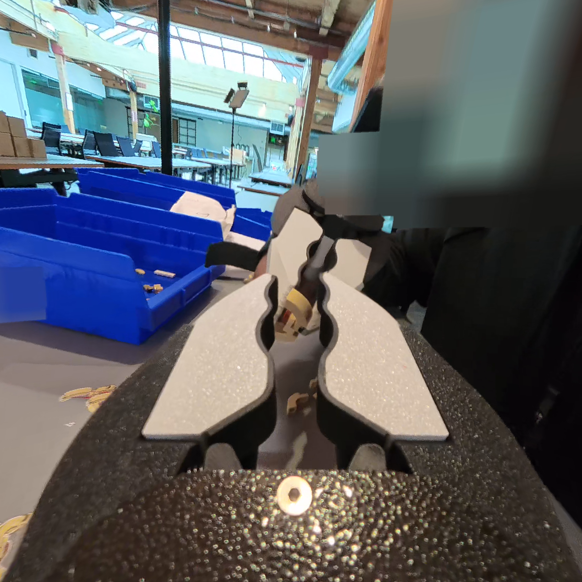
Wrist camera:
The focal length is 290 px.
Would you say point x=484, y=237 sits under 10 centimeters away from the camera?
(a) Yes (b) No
b
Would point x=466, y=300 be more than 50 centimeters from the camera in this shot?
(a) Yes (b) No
b
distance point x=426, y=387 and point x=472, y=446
1.6 centimeters
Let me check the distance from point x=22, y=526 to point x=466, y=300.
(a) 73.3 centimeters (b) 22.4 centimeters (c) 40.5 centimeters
c
